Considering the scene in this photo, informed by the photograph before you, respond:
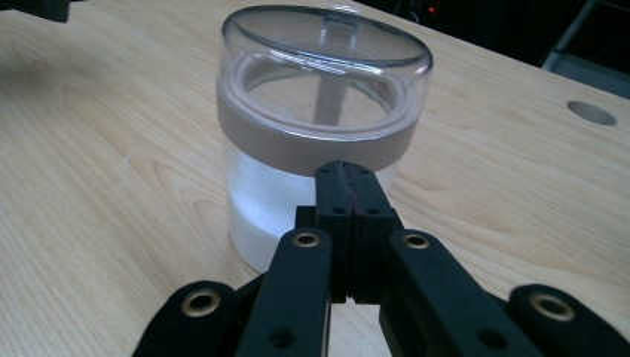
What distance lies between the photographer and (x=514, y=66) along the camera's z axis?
0.418m

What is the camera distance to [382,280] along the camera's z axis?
0.081 m

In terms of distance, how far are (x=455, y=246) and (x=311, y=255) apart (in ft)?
0.495

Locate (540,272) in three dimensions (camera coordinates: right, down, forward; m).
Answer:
(0.131, 0.054, 0.185)

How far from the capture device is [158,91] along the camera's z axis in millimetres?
272

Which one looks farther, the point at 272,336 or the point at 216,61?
the point at 216,61

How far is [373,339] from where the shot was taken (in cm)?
14.6

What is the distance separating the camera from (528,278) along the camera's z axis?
7.12 inches

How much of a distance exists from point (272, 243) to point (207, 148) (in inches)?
4.40

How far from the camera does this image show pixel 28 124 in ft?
0.723

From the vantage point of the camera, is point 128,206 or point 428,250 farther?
point 128,206

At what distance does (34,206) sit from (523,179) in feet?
1.059

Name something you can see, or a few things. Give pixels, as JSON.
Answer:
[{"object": "transparent domed lid", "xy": [327, 45]}, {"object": "clear jar", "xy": [320, 134]}]

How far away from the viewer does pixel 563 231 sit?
21.2 centimetres

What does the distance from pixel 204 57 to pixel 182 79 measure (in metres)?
0.052

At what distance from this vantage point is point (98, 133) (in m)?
0.223

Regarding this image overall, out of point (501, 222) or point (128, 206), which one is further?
point (501, 222)

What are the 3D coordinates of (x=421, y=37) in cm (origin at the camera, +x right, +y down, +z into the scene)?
(15.0, -19.8, 44.9)
